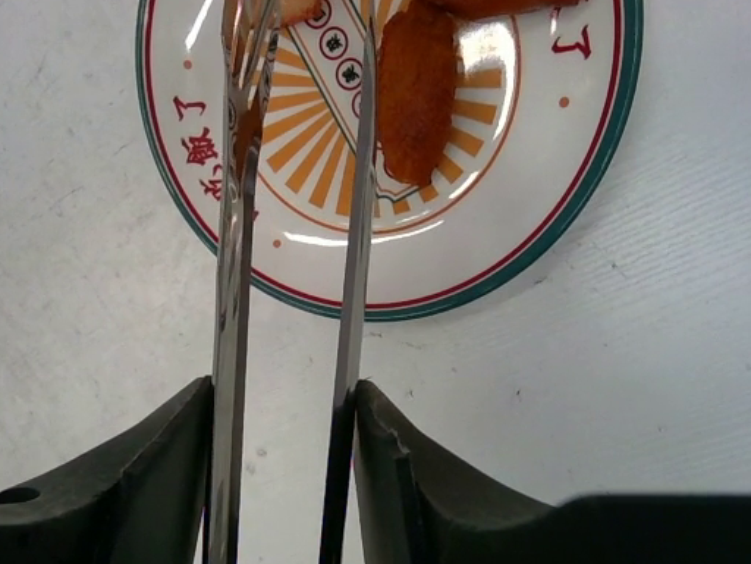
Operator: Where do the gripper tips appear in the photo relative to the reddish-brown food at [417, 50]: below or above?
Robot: The gripper tips appear below the reddish-brown food at [417, 50] in the photo.
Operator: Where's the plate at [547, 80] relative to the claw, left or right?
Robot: Right, no doubt.
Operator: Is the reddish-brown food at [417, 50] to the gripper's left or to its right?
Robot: The reddish-brown food at [417, 50]? right.
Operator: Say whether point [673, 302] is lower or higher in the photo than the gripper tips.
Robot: In the photo, point [673, 302] appears higher than the gripper tips.
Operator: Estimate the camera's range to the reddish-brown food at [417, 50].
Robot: About 21.5 centimetres.
